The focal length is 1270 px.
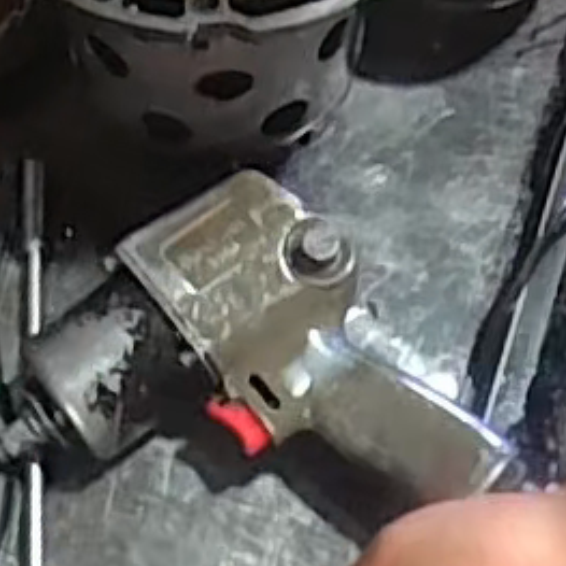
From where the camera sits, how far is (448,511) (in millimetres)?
437

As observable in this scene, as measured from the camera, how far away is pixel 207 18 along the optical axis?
0.468m

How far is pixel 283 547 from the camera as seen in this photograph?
54.0 cm

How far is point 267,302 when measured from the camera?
0.519 meters

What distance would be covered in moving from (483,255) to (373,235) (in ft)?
0.169

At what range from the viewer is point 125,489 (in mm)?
550

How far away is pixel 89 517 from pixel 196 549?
49 millimetres

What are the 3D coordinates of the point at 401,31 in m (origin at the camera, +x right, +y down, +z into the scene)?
(0.060, -0.129, 0.655)

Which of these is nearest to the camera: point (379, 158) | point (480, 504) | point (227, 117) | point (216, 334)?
point (480, 504)

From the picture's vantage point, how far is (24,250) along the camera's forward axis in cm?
59.5

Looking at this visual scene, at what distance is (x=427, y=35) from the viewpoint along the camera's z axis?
66.5cm

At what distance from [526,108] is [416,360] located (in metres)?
0.145

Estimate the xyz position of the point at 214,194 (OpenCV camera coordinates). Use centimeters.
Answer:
(-2.9, -3.8, 53.8)

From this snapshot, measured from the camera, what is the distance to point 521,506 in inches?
16.85

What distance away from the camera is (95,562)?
1.758 feet

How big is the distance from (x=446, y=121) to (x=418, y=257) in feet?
0.247

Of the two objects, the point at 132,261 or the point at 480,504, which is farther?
the point at 132,261

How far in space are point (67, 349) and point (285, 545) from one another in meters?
0.125

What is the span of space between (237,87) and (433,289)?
0.435ft

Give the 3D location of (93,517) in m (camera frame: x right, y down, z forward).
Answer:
(-0.082, 0.102, 0.544)

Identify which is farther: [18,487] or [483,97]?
[483,97]

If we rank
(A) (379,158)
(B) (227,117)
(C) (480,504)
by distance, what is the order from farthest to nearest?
(A) (379,158), (B) (227,117), (C) (480,504)

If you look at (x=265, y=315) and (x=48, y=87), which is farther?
(x=48, y=87)
